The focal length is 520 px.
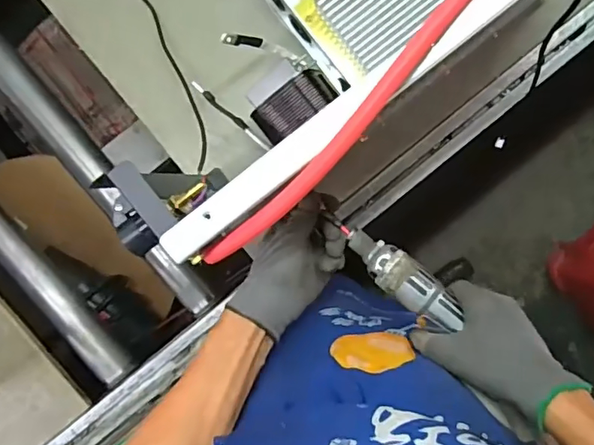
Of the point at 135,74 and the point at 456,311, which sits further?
the point at 135,74

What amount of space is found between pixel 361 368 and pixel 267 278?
0.403 feet

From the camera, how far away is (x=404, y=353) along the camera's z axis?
0.49 meters

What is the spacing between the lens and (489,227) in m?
1.38

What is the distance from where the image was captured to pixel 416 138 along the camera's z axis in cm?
66.4

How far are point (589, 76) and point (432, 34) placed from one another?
110.3 centimetres

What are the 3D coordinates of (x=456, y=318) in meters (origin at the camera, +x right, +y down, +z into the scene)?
(0.152, 0.089, 0.483)

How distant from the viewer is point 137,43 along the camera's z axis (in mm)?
674

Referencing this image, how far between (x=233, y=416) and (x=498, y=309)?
253 mm

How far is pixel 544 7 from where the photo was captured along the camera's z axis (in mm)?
619

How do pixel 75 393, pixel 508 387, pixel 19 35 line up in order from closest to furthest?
pixel 508 387
pixel 75 393
pixel 19 35

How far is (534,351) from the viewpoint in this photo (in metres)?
0.45

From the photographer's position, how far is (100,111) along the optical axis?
1.11 meters

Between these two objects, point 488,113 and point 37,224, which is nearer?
point 488,113

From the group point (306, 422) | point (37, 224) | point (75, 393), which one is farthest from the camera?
point (37, 224)

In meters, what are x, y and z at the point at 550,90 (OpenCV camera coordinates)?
(0.647, -0.338, 1.243)

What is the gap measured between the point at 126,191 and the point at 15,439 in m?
0.50

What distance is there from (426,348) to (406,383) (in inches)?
1.87

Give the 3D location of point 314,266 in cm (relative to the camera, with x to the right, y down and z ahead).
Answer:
(2.1, 4.3, 54.4)

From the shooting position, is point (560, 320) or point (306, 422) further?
point (560, 320)

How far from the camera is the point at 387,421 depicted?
355mm

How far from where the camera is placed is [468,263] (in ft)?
4.61

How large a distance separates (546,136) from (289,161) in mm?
1137
